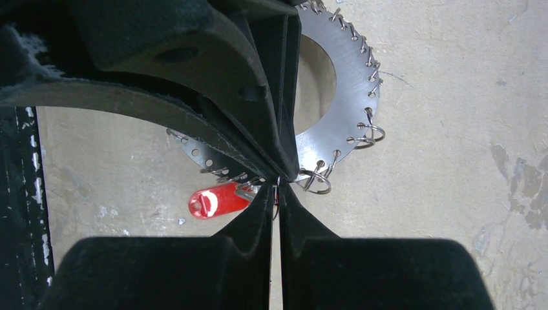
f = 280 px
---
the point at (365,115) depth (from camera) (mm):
167
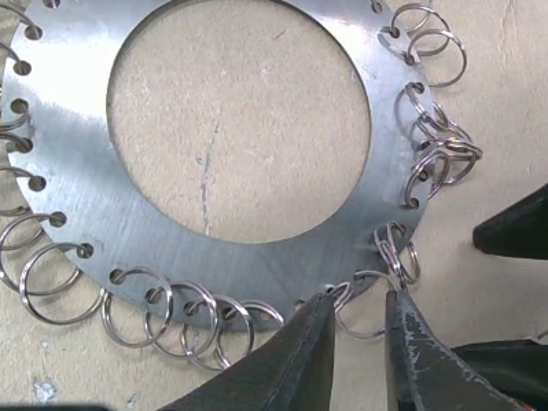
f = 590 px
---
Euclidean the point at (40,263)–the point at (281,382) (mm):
113
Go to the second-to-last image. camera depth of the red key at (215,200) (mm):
217
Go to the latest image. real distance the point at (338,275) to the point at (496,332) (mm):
66
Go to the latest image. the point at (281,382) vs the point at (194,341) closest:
point at (281,382)
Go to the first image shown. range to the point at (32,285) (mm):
207
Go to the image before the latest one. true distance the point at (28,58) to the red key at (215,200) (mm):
177
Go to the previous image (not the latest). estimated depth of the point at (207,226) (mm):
221
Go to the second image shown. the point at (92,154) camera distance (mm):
188
